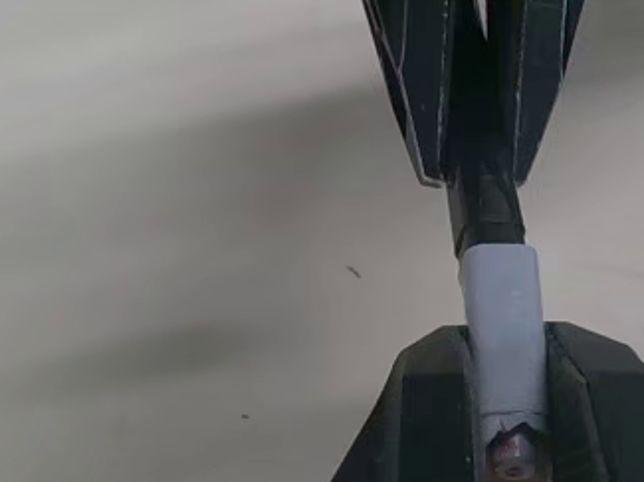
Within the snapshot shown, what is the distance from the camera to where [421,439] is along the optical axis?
0.231 ft

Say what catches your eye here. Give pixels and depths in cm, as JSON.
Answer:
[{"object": "cap", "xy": [504, 350], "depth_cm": 9.0}]

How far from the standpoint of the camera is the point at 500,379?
0.089 meters

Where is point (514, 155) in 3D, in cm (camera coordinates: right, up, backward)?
(2.9, 1.3, -11.5)

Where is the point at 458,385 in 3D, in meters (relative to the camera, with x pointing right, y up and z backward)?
(0.014, -0.015, -0.078)

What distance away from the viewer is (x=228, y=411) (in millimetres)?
199

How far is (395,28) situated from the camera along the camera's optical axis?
0.374ft

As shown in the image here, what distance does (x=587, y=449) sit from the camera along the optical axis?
6.8 cm

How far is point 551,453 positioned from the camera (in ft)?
0.279

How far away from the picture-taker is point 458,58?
12.3cm

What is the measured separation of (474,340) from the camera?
0.092 meters
